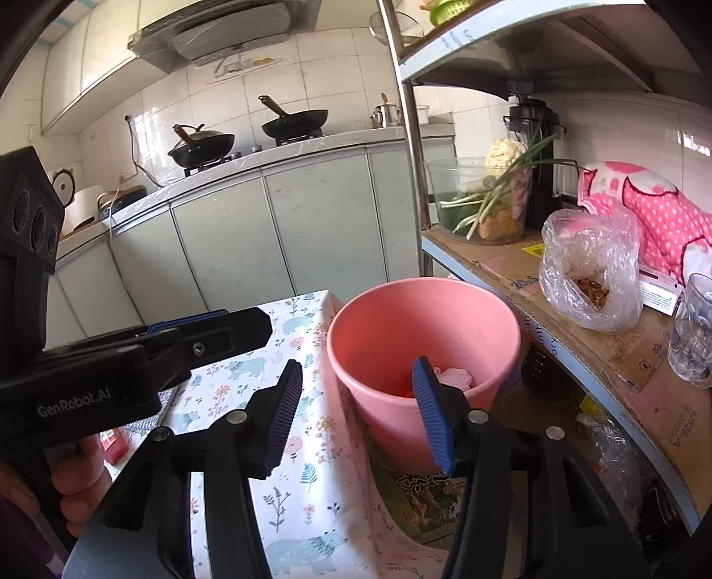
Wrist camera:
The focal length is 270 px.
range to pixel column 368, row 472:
27.2 centimetres
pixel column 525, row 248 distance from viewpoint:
43.3 centimetres
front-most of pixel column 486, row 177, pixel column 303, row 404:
pixel column 303, row 404
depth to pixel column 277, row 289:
110.0 centimetres
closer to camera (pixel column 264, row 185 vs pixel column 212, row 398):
pixel column 212, row 398
